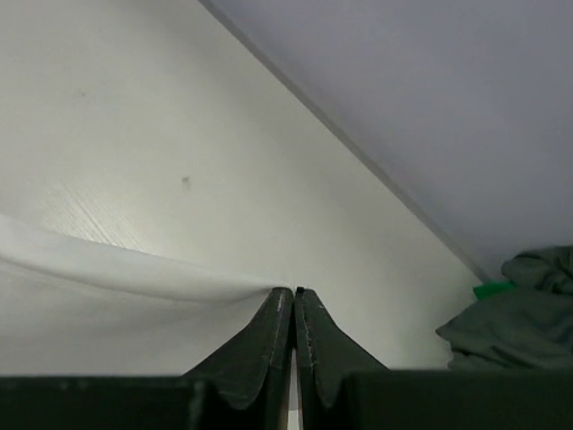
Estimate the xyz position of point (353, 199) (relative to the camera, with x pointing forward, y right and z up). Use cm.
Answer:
(74.0, 10.3, 2.3)

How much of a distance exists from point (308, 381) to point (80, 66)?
28.96 inches

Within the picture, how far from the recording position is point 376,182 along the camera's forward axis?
2.537 ft

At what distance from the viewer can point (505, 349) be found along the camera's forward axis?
526 mm

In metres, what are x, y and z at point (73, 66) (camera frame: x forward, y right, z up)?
(0.699, -0.306, 0.214)

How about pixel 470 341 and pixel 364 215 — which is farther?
pixel 364 215

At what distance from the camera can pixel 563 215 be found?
24.88 inches

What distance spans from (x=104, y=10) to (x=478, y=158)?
2.026ft

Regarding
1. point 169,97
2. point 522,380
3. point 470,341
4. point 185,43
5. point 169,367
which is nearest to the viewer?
point 522,380

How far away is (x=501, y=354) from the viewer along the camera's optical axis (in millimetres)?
529

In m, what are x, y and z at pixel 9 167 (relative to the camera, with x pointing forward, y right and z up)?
(0.594, -0.341, 0.058)

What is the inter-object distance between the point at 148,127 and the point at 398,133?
37.3 cm

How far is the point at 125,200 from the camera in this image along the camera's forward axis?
620 mm

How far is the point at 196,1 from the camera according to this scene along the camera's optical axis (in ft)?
2.791

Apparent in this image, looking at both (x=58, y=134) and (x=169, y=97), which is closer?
(x=58, y=134)

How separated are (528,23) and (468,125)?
0.150 metres

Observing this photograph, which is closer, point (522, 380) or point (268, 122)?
point (522, 380)

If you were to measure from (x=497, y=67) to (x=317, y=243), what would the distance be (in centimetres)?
32.3

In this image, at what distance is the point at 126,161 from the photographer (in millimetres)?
648

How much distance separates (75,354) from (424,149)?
54.4 cm

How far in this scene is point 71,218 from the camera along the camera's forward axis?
587 millimetres

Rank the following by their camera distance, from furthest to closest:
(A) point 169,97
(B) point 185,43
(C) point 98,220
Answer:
(B) point 185,43
(A) point 169,97
(C) point 98,220

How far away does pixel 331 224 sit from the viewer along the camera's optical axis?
2.312 ft
